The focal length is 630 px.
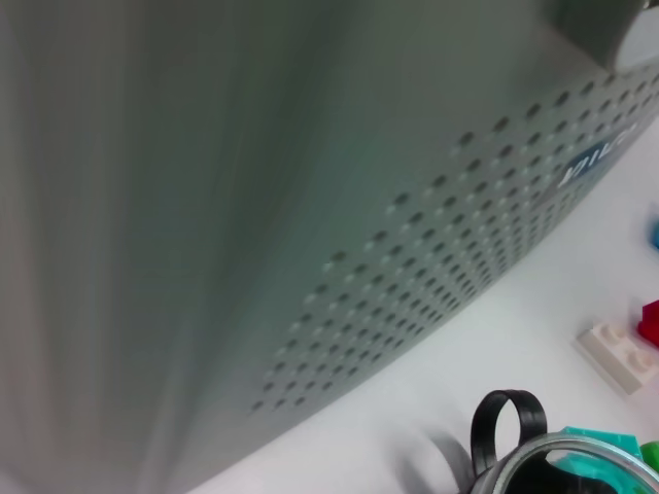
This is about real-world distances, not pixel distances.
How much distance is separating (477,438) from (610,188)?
0.221 meters

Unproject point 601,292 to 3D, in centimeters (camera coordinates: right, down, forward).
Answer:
(13.5, 2.0, 30.6)

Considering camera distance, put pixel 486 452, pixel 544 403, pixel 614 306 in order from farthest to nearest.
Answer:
1. pixel 614 306
2. pixel 544 403
3. pixel 486 452

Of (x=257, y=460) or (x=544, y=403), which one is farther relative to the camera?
(x=544, y=403)

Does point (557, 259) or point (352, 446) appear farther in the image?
point (557, 259)

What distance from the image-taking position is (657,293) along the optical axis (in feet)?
1.044

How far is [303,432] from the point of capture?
21.6 cm

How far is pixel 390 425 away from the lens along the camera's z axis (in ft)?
0.748

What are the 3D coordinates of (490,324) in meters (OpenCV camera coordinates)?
(0.072, 0.032, 0.272)

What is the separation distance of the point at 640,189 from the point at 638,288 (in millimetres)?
90

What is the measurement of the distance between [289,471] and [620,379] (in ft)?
0.501

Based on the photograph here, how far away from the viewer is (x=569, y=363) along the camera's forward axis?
0.890ft

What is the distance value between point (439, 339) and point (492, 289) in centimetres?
4.3

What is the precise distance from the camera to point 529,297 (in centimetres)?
28.9

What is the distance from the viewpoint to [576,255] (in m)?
0.318

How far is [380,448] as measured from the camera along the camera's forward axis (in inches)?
8.70

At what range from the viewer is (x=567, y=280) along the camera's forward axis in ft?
0.997

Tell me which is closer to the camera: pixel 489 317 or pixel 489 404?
pixel 489 404

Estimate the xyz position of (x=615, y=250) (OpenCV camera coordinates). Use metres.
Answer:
(0.152, 0.000, 0.330)

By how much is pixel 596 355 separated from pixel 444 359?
0.074m

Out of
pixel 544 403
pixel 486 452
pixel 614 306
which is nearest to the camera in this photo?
pixel 486 452

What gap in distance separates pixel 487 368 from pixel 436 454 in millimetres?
47

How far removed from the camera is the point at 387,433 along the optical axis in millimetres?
226
